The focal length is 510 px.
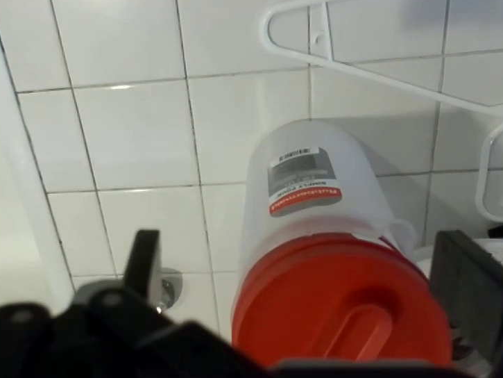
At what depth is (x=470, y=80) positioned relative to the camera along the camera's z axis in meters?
0.460

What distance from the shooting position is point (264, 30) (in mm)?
438

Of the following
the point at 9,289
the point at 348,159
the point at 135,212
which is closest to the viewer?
the point at 348,159

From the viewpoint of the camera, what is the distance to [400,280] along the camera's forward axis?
0.271 metres

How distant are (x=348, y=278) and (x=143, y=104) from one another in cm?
28.7

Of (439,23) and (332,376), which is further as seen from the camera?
(439,23)

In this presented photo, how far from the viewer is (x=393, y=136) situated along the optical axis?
0.486m

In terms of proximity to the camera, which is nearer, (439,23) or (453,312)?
(453,312)

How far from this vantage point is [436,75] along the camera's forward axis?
1.502 feet

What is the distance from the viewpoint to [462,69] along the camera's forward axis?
0.456 meters

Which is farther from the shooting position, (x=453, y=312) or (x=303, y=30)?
(x=303, y=30)

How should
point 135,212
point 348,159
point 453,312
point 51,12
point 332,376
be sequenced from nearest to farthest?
point 332,376 < point 453,312 < point 348,159 < point 51,12 < point 135,212

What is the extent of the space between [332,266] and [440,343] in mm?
72

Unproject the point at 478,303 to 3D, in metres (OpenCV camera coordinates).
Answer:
(0.059, 0.030, 0.140)

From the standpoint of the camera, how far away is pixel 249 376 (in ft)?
0.278

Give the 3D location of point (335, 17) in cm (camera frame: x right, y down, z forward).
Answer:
(7.0, -14.4, 43.5)

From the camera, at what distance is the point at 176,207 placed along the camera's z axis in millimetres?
533

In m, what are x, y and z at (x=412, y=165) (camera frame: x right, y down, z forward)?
(0.151, -0.023, 0.501)

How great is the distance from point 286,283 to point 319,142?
17.6 cm

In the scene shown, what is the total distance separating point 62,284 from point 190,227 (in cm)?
18.3

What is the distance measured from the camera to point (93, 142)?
0.501 metres

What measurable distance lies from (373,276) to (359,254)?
0.014 meters
